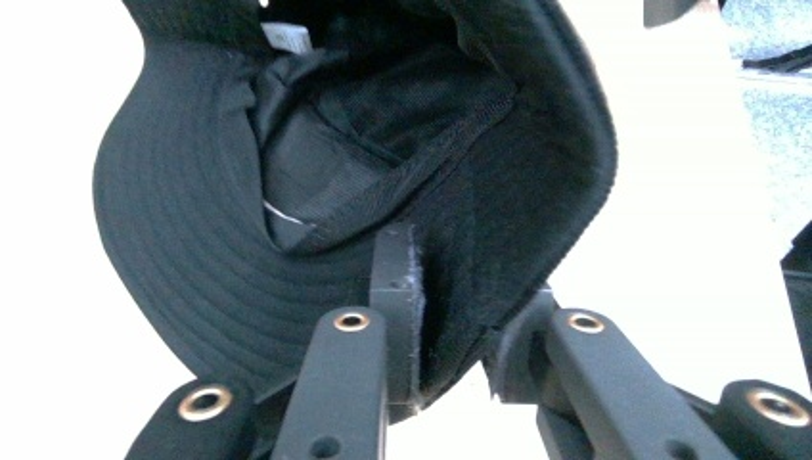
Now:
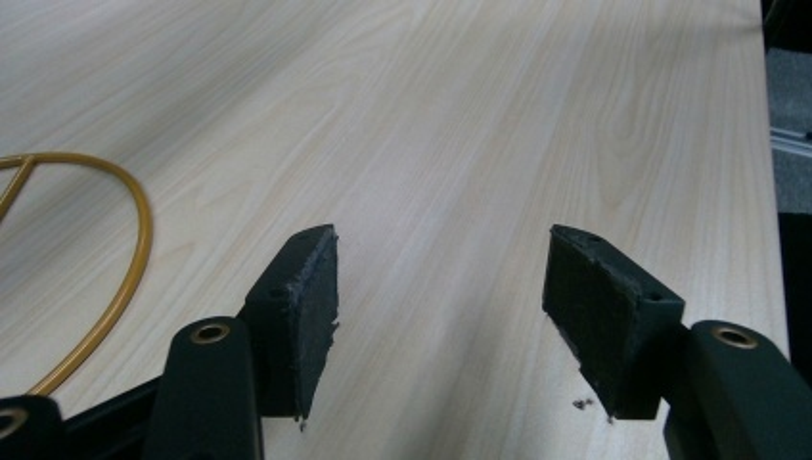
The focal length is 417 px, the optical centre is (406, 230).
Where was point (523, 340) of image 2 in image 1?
out of view
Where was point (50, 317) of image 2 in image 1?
out of view
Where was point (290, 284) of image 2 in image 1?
on the gripper
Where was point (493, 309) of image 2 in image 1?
out of view
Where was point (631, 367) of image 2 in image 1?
on the gripper
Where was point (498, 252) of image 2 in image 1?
out of view
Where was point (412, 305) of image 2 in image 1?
out of view
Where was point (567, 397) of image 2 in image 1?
out of view
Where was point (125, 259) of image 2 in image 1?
out of view
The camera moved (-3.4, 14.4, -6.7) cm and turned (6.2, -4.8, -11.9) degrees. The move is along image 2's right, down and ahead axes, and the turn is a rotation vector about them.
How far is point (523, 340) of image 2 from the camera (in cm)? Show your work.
Match in image 1: out of view, so can't triangulate
Depth by eye ≈ 15.8 cm
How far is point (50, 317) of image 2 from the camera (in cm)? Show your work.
Match in image 1: out of view, so can't triangulate
Depth by eye ≈ 16.9 cm
